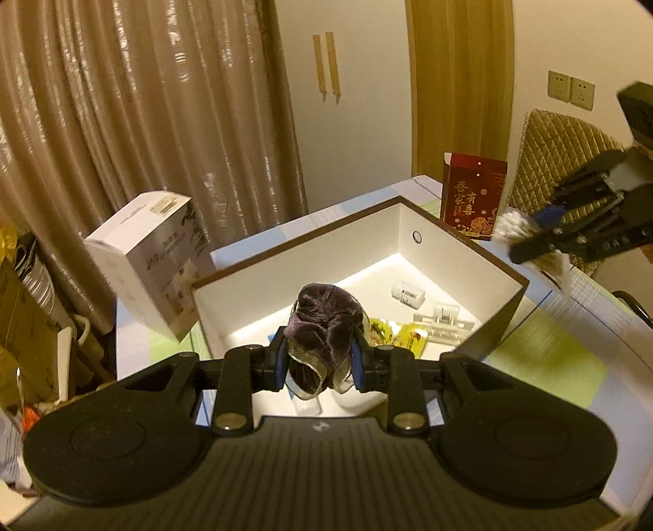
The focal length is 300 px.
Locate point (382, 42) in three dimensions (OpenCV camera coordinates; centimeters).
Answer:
(15.7, -55.3, 61.8)

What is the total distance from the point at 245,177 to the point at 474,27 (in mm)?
1196

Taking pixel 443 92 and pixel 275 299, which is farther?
pixel 443 92

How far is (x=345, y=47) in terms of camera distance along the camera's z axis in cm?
75.4

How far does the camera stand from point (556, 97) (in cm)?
64.2

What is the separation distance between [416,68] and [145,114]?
105.7cm

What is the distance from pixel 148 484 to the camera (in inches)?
1.42

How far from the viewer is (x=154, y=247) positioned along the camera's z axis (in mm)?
356

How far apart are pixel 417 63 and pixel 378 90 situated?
16.4 cm

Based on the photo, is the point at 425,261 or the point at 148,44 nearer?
the point at 425,261

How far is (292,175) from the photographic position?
5.055 feet

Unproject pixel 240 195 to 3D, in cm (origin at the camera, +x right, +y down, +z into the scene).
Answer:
(-40.3, -32.6, 148.0)

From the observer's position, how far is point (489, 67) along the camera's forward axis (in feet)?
2.226

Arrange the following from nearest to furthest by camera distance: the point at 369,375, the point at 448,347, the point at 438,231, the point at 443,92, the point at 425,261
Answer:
the point at 369,375
the point at 448,347
the point at 438,231
the point at 425,261
the point at 443,92

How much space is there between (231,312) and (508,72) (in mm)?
1069

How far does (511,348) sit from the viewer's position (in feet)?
1.168

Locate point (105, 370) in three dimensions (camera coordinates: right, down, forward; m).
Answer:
(-1.062, 0.547, 1.151)

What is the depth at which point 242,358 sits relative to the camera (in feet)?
0.306

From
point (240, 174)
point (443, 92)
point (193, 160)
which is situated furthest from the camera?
point (240, 174)

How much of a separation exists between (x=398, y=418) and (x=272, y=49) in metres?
1.473

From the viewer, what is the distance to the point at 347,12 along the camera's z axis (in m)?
0.652

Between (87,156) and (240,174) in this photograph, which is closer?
(87,156)

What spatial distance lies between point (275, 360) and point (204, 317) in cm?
29.1
